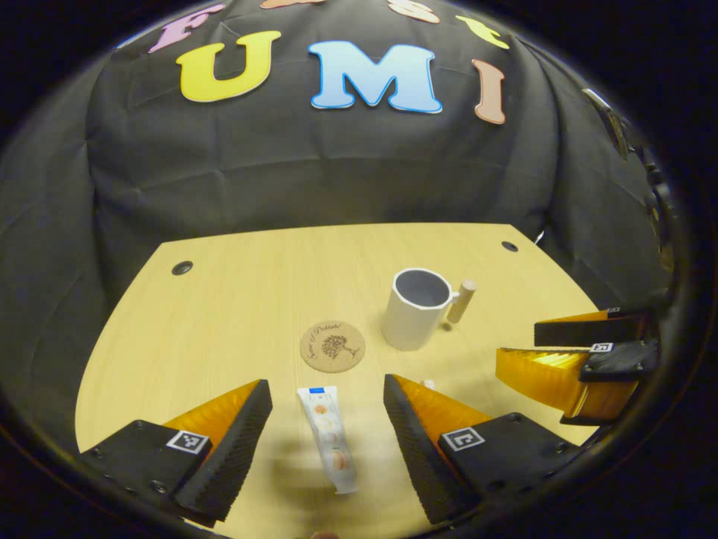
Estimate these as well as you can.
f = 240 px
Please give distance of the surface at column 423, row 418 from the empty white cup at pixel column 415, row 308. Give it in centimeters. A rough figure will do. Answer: 19 cm.
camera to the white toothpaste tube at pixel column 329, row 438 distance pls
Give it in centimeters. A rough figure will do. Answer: 22 cm.
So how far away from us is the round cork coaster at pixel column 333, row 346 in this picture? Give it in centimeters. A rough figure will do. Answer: 33 cm.
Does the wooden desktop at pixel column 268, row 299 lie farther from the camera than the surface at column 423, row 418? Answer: Yes.
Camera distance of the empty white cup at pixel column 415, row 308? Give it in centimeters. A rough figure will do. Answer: 28 cm.
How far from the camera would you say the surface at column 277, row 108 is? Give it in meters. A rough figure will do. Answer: 0.53 m.
